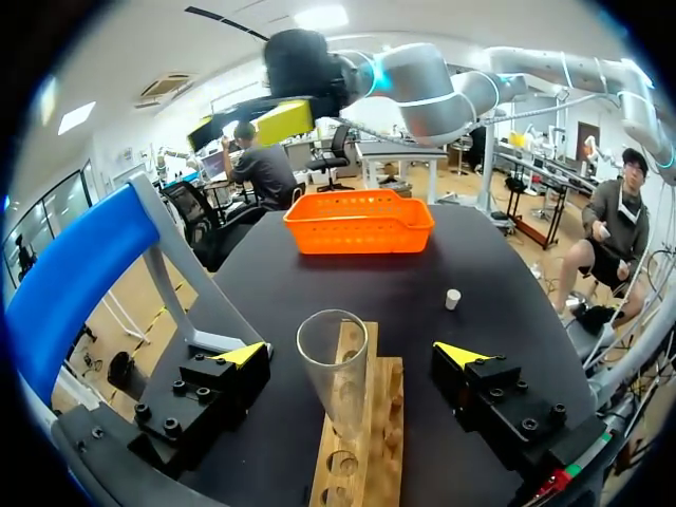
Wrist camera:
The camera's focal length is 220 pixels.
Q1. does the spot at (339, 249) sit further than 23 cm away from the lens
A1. Yes.

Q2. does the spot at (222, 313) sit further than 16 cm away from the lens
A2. Yes.

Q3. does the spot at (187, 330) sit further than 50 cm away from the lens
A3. No.

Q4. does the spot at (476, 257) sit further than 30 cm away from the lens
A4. Yes.

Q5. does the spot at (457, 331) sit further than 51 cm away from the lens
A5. No.

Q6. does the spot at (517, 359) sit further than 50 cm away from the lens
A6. No.

